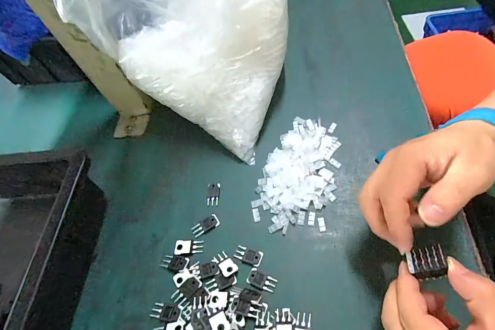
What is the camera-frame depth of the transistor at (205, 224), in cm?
33.2
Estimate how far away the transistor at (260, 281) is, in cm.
29.4
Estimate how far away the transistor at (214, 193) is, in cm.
35.3
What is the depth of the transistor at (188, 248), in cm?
31.8
